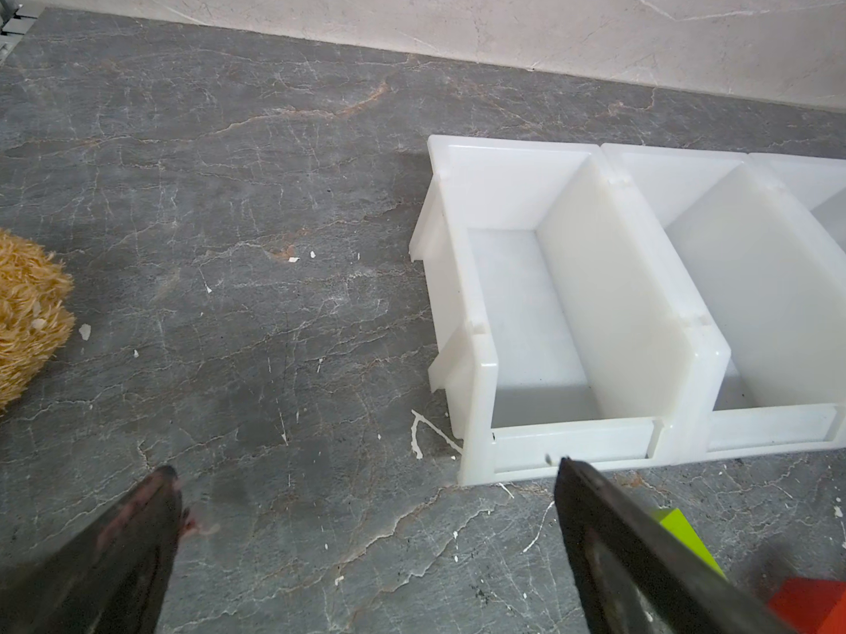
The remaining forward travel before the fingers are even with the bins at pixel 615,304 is 138 millimetres.
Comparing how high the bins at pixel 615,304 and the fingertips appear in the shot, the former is higher.
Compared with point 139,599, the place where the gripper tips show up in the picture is higher.
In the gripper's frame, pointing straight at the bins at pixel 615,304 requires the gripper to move down.
